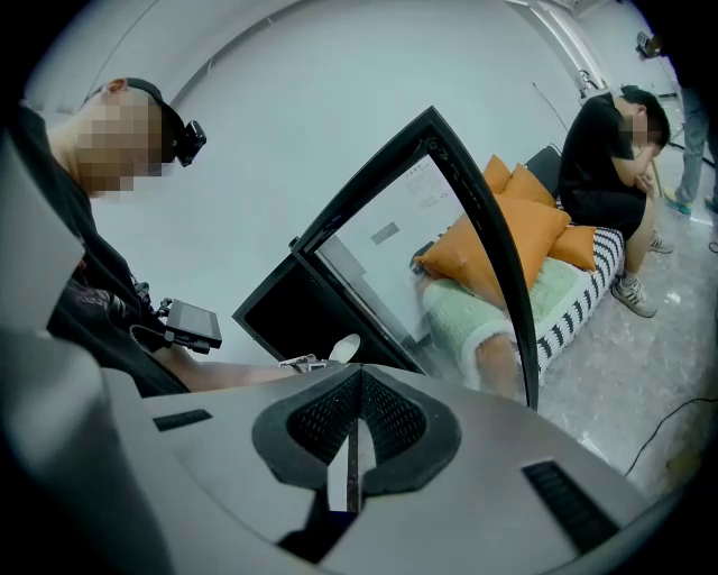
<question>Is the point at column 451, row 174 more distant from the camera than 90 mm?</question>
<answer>yes</answer>
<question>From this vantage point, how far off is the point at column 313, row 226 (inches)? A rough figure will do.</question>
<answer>13 in</answer>
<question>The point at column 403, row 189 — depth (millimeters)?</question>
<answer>235 mm</answer>
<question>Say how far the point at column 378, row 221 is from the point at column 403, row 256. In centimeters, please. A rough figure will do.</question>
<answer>8 cm</answer>
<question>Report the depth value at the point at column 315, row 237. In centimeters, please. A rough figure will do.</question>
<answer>34 cm</answer>
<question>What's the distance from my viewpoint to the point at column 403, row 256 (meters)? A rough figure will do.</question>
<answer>0.32 m</answer>
